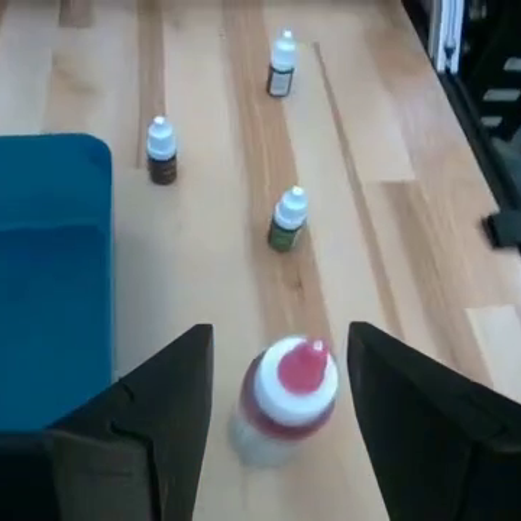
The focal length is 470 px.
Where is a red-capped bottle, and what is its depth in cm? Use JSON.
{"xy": [291, 375], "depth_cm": 15.2}
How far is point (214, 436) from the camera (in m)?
0.238
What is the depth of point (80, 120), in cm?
34.1
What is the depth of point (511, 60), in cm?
53.0
